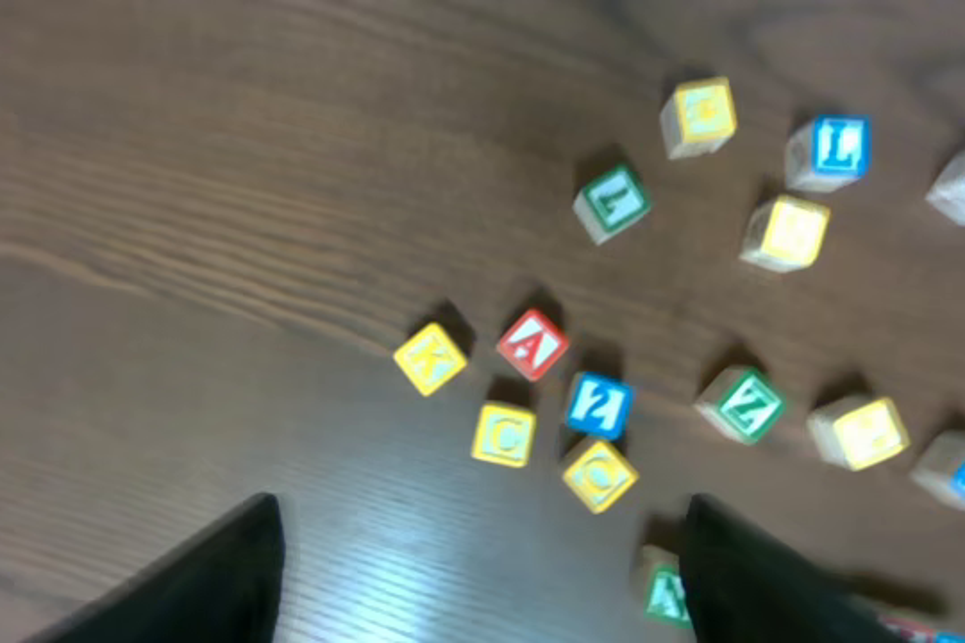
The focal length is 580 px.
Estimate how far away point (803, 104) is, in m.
0.354
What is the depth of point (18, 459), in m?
0.357
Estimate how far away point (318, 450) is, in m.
0.353
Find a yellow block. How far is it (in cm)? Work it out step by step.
Pixel: (504, 431)
Opposite edges: (497, 463), (511, 406)
Apparent span = √((511 − 497)² + (463 − 406)²) = 59 px
True span ≈ 3.2 cm
Distance = focal length × true span / apparent span = 580 × 3.2 / 59 = 31.5 cm
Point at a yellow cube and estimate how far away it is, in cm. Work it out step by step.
Pixel: (429, 358)
Opposite edges: (408, 375), (452, 341)
Apparent span = √((452 − 408)² + (375 − 341)²) = 56 px
True span ≈ 3.1 cm
Distance = focal length × true span / apparent span = 580 × 3.1 / 56 = 32.1 cm
